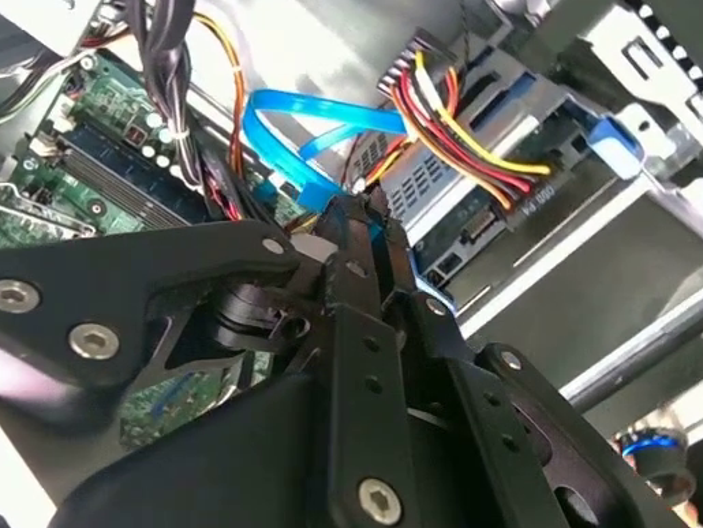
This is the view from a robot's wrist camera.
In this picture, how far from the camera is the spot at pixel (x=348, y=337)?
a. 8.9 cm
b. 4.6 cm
a
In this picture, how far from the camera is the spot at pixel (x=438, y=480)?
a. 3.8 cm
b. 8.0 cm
b
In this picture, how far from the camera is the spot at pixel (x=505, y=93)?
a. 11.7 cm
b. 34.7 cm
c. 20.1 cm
c
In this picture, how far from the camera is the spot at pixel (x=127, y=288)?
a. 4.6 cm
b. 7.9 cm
b
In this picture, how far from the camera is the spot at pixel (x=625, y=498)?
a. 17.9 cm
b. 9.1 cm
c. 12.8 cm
b
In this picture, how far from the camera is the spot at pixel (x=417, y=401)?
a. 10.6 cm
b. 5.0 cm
a
